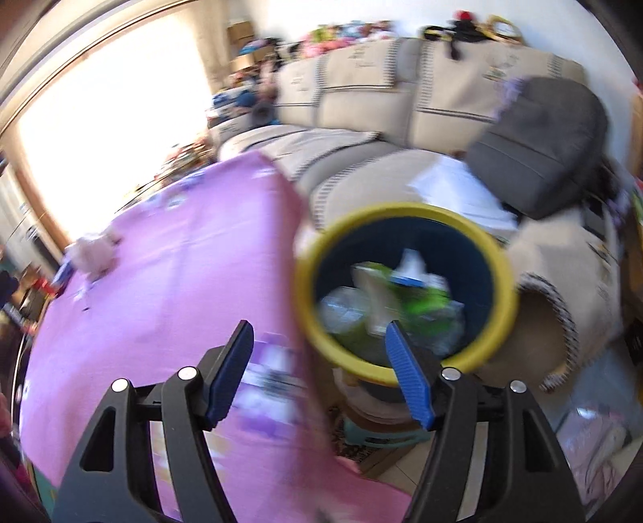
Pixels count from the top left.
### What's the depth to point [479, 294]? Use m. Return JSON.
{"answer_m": 0.25}

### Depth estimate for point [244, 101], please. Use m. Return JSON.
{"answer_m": 1.84}

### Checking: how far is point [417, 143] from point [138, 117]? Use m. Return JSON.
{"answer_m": 2.76}

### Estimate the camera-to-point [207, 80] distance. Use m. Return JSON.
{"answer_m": 2.04}

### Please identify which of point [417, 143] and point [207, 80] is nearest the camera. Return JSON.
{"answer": "point [417, 143]"}

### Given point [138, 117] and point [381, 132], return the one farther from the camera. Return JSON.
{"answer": "point [138, 117]"}

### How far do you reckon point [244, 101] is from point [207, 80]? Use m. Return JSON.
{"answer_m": 0.89}

